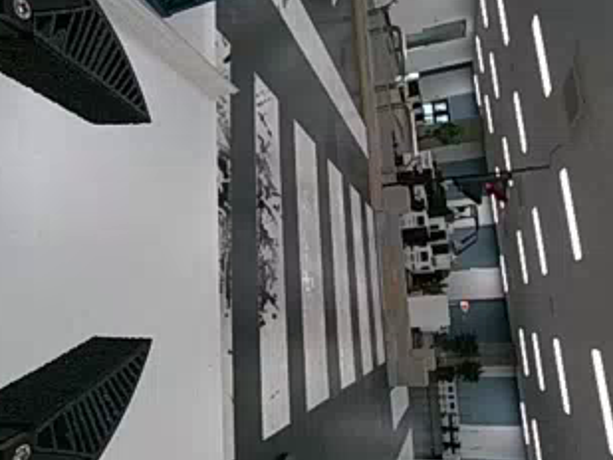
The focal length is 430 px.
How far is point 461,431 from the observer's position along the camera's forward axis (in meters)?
13.608

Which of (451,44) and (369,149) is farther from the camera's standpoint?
(451,44)

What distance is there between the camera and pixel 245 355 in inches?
90.14

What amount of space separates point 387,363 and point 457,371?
881.3 cm

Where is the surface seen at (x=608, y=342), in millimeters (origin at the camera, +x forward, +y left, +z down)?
(4978, -3482, 1297)

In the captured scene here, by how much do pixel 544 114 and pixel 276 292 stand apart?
5871mm

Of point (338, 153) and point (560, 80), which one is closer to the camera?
point (338, 153)

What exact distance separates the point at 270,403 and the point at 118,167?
230.4 cm

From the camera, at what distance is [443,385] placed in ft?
45.993

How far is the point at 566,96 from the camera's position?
546.0 cm

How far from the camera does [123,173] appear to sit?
0.501 metres

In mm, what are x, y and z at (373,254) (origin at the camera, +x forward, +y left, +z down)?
(6276, -974, 360)

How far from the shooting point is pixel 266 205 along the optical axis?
2782 millimetres

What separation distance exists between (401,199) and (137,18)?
6586 millimetres

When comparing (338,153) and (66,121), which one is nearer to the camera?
(66,121)

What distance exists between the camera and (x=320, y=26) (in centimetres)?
473.5

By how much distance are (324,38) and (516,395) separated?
12815 mm

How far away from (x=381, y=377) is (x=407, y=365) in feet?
2.862

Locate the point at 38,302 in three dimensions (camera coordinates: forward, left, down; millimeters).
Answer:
(380, 239, 65)

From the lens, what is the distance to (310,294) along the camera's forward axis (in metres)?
3.421

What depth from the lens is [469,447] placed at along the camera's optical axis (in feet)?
44.066

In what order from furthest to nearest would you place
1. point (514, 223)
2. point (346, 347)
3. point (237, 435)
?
point (514, 223) > point (346, 347) > point (237, 435)

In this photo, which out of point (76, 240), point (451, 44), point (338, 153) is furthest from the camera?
point (451, 44)
